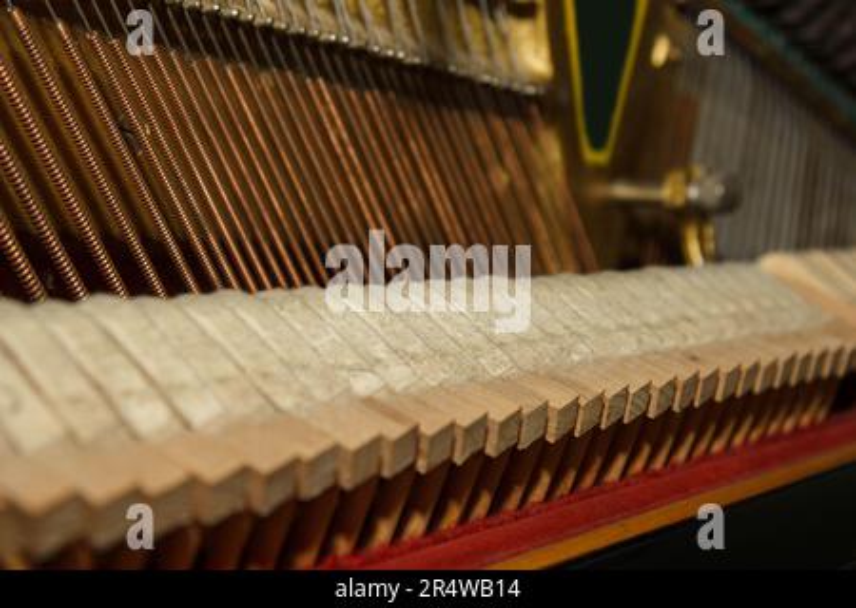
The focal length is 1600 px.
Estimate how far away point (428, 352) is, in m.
0.450
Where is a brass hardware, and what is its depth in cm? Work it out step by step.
Pixel: (683, 204)
Edges: (603, 187), (733, 209)
Size in the image = √((733 - 603)² + (209 - 187)²) = 132 px
Real size ≈ 5.5 cm
Depth = focal length · real size / size in the image = 1600 · 5.5 / 132 = 66.7 cm
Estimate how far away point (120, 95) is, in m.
0.477
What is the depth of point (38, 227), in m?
0.447
